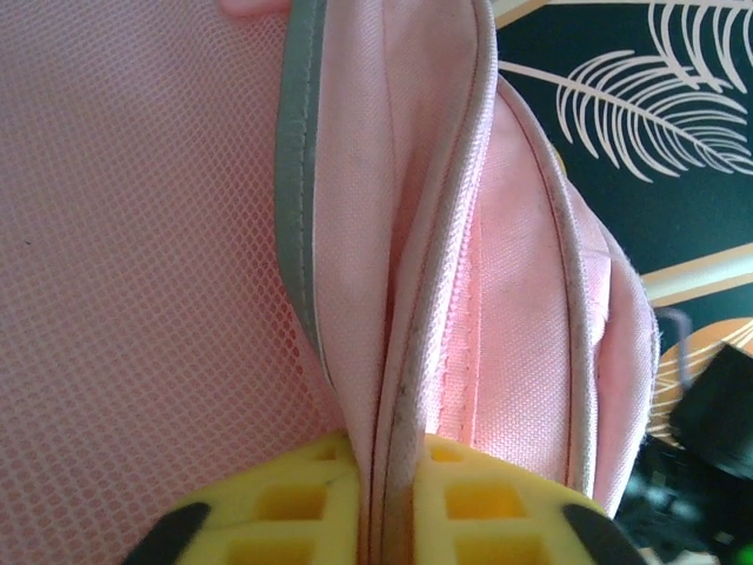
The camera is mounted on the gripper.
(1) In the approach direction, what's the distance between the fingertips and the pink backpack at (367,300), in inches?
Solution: It's 0.4 in.
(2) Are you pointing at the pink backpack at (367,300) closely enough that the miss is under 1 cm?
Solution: nope
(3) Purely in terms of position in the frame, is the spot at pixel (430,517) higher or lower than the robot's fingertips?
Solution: In the frame, the spot at pixel (430,517) appears lower than the robot's fingertips.
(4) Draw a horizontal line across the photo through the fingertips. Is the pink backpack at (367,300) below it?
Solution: Nope.
